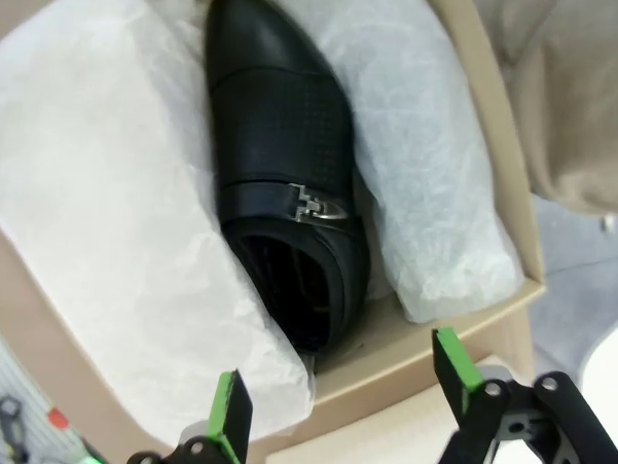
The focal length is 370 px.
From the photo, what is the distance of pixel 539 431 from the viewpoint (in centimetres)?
8.3

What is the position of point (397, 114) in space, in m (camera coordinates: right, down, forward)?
(0.057, -0.076, 0.228)

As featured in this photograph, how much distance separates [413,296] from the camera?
0.840 ft

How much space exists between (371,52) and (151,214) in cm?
17.0

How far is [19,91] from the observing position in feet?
0.550

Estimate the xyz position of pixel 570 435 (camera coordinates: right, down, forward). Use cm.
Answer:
(6.6, 5.0, 6.6)

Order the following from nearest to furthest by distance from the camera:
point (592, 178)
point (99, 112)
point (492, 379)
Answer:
point (492, 379), point (99, 112), point (592, 178)

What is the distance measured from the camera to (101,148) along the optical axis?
192 millimetres

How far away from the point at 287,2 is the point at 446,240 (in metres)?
0.194

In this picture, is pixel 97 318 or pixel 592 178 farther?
pixel 592 178

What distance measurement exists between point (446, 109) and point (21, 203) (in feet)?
0.940

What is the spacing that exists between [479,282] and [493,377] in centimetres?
15.4

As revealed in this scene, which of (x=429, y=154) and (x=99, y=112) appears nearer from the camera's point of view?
(x=99, y=112)

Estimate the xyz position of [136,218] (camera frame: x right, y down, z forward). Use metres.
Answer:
(-0.104, -0.009, 0.207)

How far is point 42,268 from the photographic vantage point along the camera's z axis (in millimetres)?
210

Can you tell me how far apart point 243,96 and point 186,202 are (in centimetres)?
7.3

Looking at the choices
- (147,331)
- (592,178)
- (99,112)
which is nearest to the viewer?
(99,112)

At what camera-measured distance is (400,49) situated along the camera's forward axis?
0.709 ft

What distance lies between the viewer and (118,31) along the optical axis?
175 mm

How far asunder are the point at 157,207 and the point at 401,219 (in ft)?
0.511

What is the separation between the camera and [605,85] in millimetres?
226

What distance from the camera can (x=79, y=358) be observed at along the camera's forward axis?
14.21 inches
